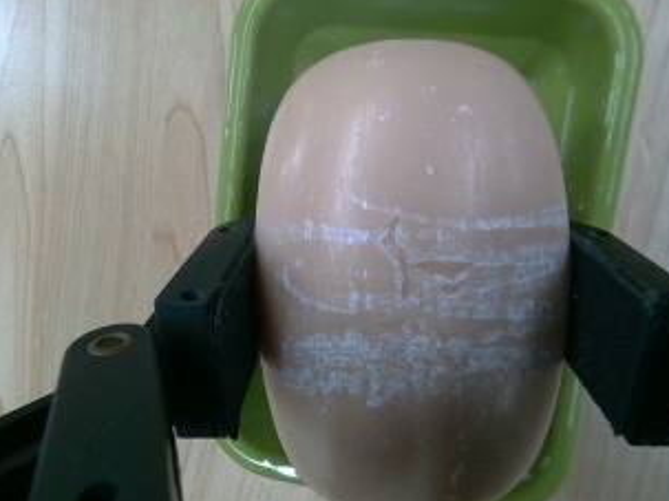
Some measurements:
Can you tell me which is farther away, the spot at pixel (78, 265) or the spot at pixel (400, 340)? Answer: the spot at pixel (78, 265)
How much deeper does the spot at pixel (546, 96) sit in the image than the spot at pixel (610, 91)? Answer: 2.1 cm
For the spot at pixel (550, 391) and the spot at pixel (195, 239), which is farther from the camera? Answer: the spot at pixel (195, 239)
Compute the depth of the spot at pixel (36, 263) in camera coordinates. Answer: 17.7 cm
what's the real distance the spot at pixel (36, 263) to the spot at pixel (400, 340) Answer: 15.8 cm
